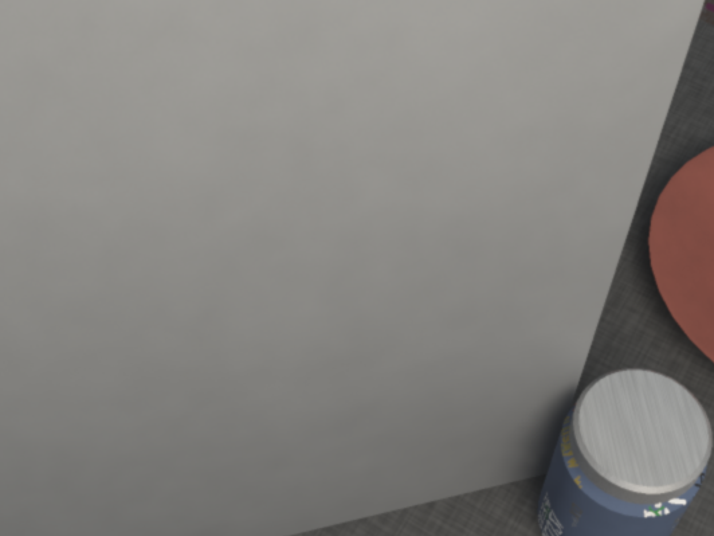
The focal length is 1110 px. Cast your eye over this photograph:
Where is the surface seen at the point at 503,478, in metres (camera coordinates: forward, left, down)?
(0.539, -0.071, 0.102)

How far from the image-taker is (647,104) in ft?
1.06

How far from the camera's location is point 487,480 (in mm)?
535

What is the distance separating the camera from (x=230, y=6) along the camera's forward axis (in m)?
0.26

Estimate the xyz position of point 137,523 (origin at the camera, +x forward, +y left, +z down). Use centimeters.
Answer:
(47.7, 9.4, 10.9)

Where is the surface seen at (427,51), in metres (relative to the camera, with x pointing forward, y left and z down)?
(0.284, -0.018, -0.056)

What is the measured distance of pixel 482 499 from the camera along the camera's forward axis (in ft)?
1.77

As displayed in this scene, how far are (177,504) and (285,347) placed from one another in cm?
12.2

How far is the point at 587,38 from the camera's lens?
0.966ft

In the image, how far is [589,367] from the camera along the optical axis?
0.58 metres

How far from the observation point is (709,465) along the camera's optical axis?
1.801ft

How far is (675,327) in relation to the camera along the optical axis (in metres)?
0.59

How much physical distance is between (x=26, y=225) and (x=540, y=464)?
31.2 centimetres

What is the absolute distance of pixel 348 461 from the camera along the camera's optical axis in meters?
0.48
